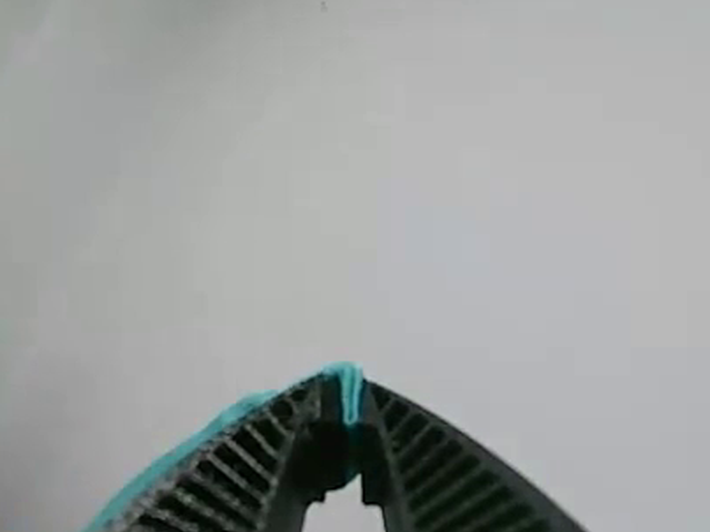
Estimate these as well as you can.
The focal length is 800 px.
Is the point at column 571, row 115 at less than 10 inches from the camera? No.
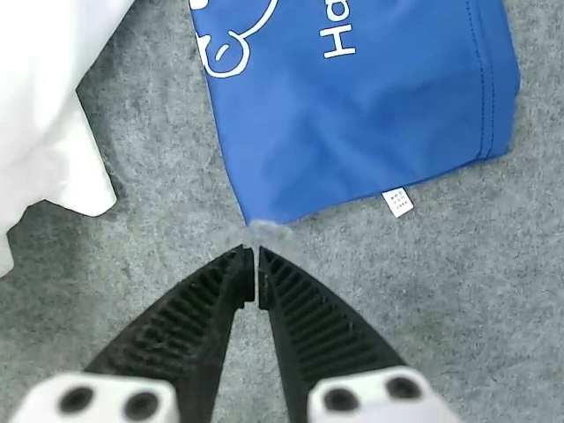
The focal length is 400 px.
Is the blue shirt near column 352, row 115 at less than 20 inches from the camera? Yes.
